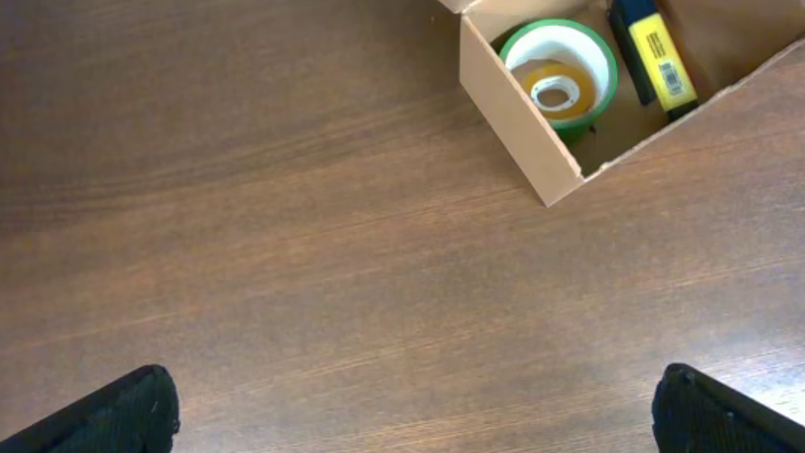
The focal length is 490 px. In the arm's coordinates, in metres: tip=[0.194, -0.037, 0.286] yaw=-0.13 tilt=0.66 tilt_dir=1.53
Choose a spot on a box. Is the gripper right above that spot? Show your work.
Box: pixel (740, 17)
Spot straight below the gripper: (444, 332)
Offset right in the image ≈ 0.227 m
Offset up in the image ≈ 0.237 m
Image right, in the arm's axes = (cos(yaw), sin(yaw)) = (cos(-0.13), sin(-0.13)) = (0.992, -0.130)
Image up, in the arm's axes = (-sin(yaw), cos(yaw)) = (0.130, 0.992)
Move = offset right × image right + offset up × image up = 0.227 × (0.992, -0.130) + 0.237 × (0.130, 0.992) = (0.256, 0.206) m
New position = tip + move = (0.194, -0.037) + (0.256, 0.206) = (0.450, 0.169) m
Length of the move = √(0.256² + 0.206²) = 0.329 m
Lined up (within 0.02 m)? 0.329 ≥ 0.02, so no
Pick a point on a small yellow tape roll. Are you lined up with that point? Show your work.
Small yellow tape roll: pixel (562, 78)
Spot straight below the gripper: (444, 332)
Offset right in the image ≈ 0.098 m
Offset up in the image ≈ 0.205 m
Image right, in the arm's axes = (cos(yaw), sin(yaw)) = (cos(-0.13), sin(-0.13)) = (0.992, -0.130)
Image up, in the arm's axes = (-sin(yaw), cos(yaw)) = (0.130, 0.992)
Move = offset right × image right + offset up × image up = 0.098 × (0.992, -0.130) + 0.205 × (0.130, 0.992) = (0.124, 0.191) m
New position = tip + move = (0.194, -0.037) + (0.124, 0.191) = (0.318, 0.154) m
Length of the move = √(0.124² + 0.191²) = 0.228 m
Lined up (within 0.02 m)? 0.228 ≥ 0.02, so no
